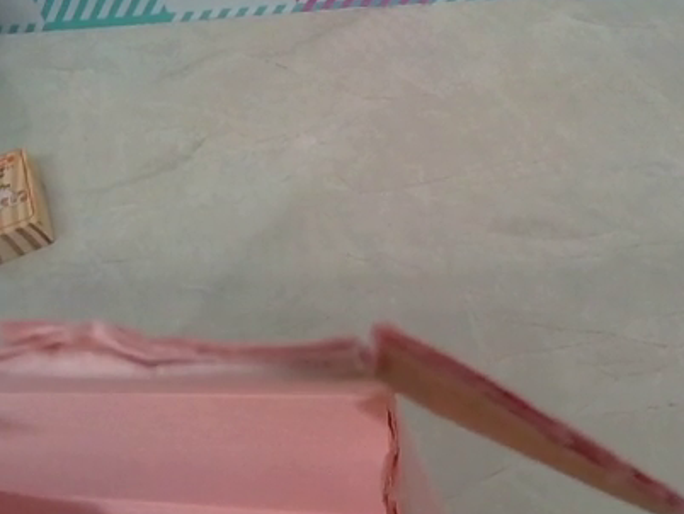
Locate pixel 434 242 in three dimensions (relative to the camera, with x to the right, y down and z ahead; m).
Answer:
(0.039, -0.006, 0.277)

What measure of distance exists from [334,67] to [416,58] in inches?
1.75

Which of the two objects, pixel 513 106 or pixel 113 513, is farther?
pixel 513 106

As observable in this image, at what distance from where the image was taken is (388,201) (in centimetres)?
29.8

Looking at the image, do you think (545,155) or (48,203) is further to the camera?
(48,203)

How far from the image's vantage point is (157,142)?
35.4cm

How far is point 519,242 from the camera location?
0.269 m

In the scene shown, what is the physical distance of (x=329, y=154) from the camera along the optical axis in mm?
326

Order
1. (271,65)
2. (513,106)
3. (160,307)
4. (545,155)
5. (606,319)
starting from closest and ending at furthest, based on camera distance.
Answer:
1. (606,319)
2. (160,307)
3. (545,155)
4. (513,106)
5. (271,65)

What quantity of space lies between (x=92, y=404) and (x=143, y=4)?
15.82 inches

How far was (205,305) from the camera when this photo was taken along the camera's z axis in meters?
0.275

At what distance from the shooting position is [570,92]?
32.8 cm

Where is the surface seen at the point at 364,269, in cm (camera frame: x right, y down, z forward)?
(1.0, 0.5, 27.4)

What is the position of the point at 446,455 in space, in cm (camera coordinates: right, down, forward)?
(3.4, 6.5, 21.3)

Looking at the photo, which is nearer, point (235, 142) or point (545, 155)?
point (545, 155)

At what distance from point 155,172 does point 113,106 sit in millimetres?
69

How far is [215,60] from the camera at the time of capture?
0.396 m

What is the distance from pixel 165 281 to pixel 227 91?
133 mm

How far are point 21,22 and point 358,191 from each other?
31.0 centimetres

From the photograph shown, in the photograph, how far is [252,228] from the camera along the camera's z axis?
11.80 inches

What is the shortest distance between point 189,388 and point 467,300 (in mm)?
167

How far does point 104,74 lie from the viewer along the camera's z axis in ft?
1.331

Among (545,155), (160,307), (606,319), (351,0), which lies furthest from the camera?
(351,0)
